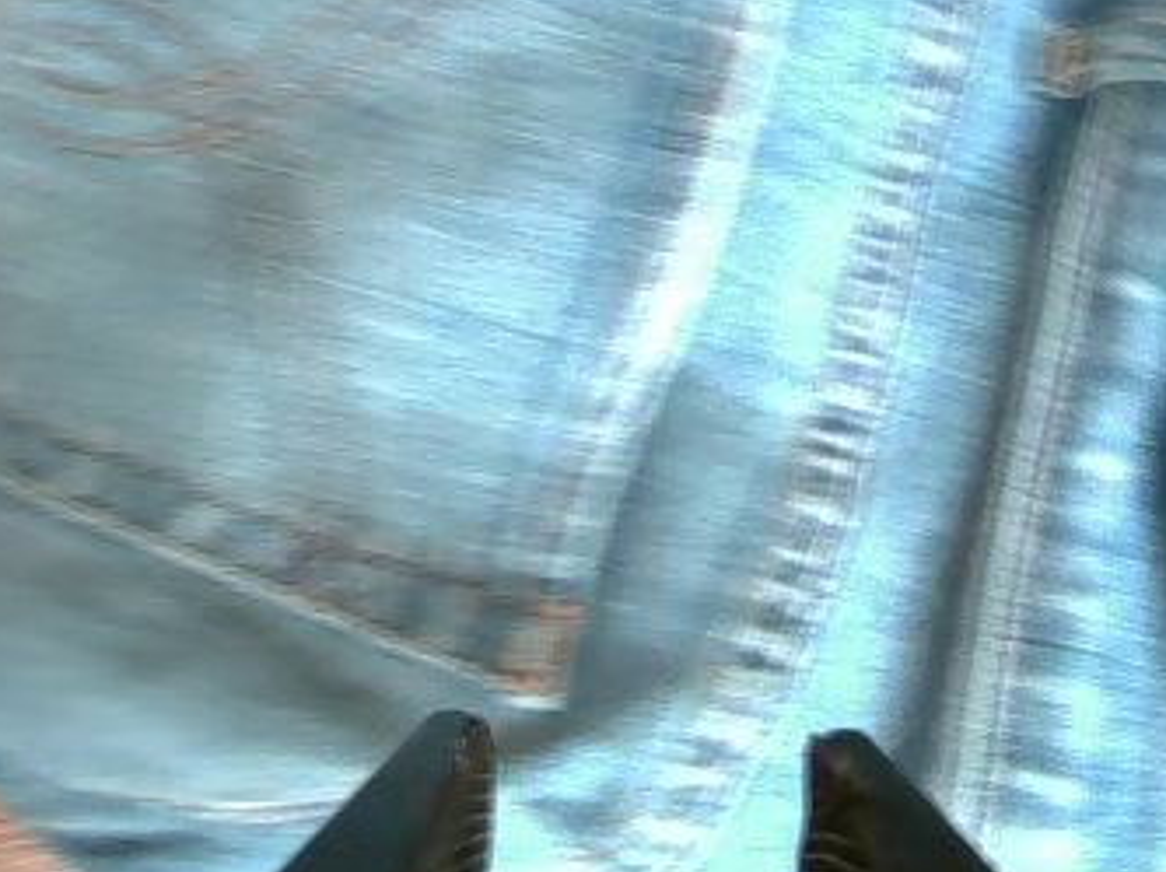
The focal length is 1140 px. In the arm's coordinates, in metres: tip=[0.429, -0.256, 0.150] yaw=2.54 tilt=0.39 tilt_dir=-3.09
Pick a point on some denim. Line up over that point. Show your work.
Denim: at (625, 239)
Where the gripper would land: (425, 379)
Offset right in the image ≈ 0.043 m
Offset up in the image ≈ 0.028 m
Image right, in the arm's axes = (cos(yaw), sin(yaw)) = (cos(2.54), sin(2.54)) = (-0.824, 0.566)
Image up, in the arm's axes = (-sin(yaw), cos(yaw)) = (-0.566, -0.824)
Move = offset right × image right + offset up × image up = 0.043 × (-0.824, 0.566) + 0.028 × (-0.566, -0.824) = (-0.051, 0.001) m
New position = tip + move = (0.429, -0.256) + (-0.051, 0.001) = (0.378, -0.255) m
Distance to move = √((-0.051)² + 0.001²) = 0.051 m
Lined up before the move (within 0.02 m)? 0.051 ≥ 0.02, so no
